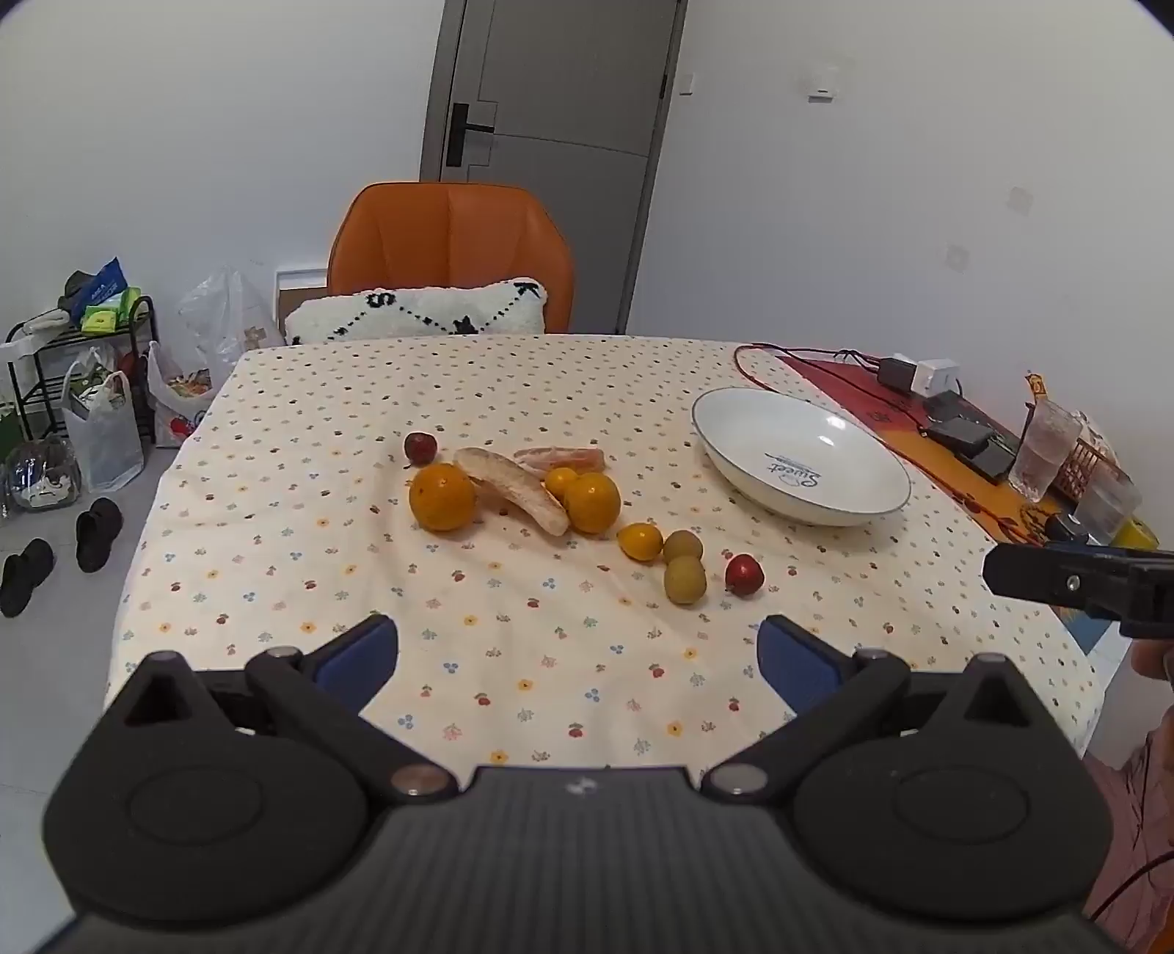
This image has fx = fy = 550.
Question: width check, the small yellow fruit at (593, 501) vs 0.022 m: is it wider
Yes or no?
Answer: Yes.

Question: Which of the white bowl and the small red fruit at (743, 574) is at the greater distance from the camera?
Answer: white bowl

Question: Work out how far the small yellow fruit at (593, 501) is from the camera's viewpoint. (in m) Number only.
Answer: 0.35

